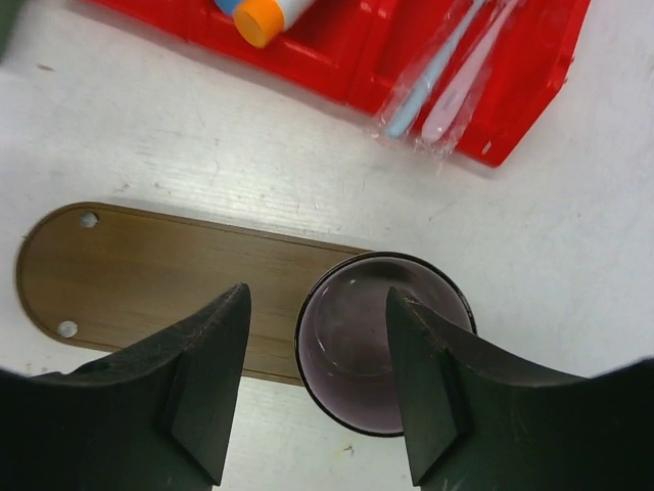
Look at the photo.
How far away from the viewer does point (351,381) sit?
10.1 inches
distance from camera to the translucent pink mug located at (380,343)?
10.9 inches
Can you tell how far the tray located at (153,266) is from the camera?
10.9 inches
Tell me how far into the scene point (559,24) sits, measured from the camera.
9.7 inches
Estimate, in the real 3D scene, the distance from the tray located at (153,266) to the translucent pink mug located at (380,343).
6.5 inches
